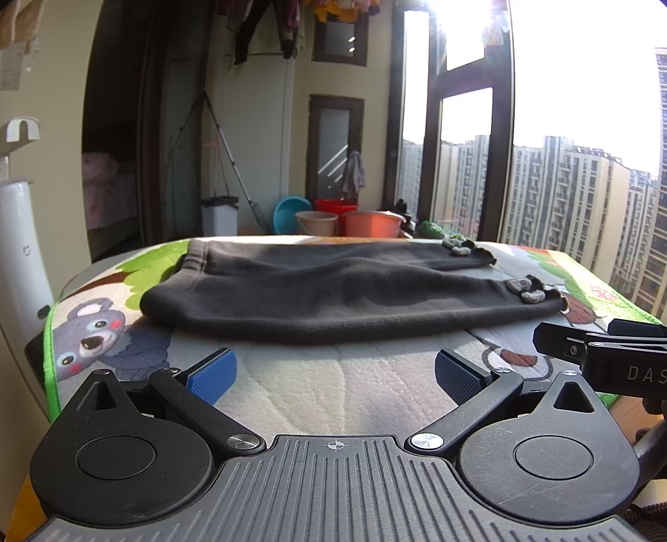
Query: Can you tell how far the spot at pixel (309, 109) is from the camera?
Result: Its depth is about 2166 mm.
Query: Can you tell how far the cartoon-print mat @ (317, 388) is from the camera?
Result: Its depth is about 195 mm.
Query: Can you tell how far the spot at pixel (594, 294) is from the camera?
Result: Its depth is about 365 mm.
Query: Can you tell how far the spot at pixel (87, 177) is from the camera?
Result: Its depth is about 1304 mm.
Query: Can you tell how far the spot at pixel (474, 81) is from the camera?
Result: Its depth is about 1185 mm.
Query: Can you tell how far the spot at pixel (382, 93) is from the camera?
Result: Its depth is about 2184 mm.
